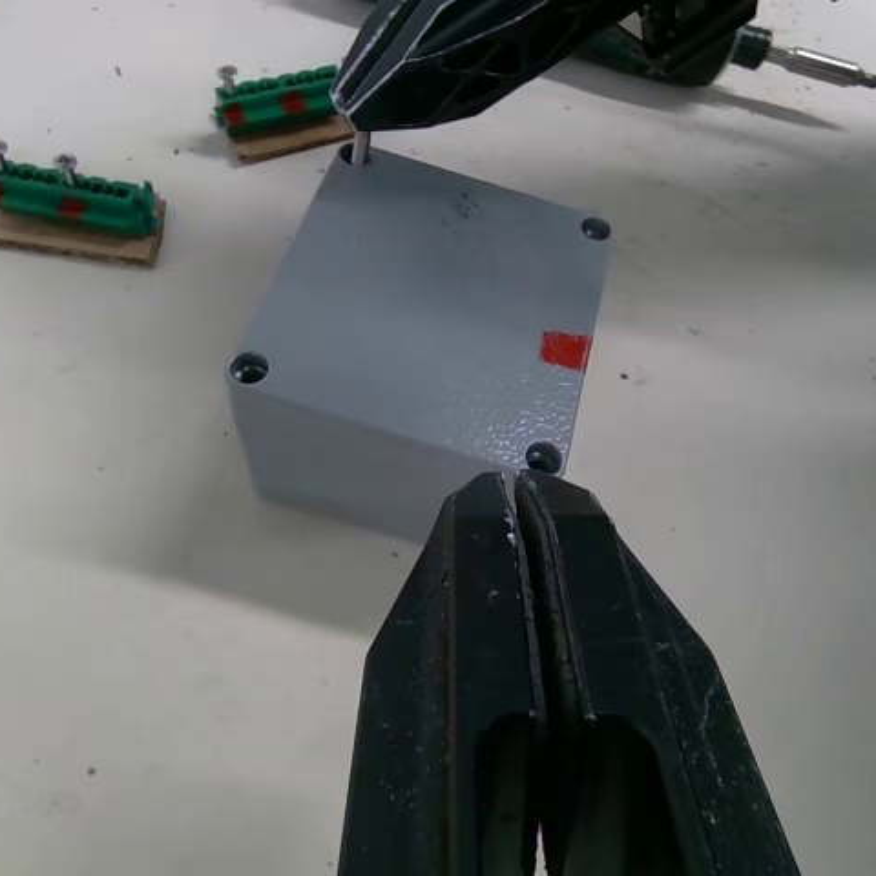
Prompt: Give me the depth of the green terminal block near x=103, y=205.
[a] 9.9 cm
[b] 4.6 cm
[c] 21.2 cm
Response: c

Prompt: Give me the depth of the grey box near x=411, y=354.
[a] 15.3 cm
[b] 63.8 cm
[c] 7.5 cm
[d] 31.2 cm
Response: a

Prompt: For my lab report, what is the width of the grey box near x=411, y=354?
[a] 7.0 cm
[b] 14.8 cm
[c] 3.3 cm
[d] 1.6 cm
Response: a

Prompt: need distance the grey box near x=411, y=354 to the green terminal block near x=103, y=205
[a] 36.4 cm
[b] 12.3 cm
[c] 21.2 cm
Response: b

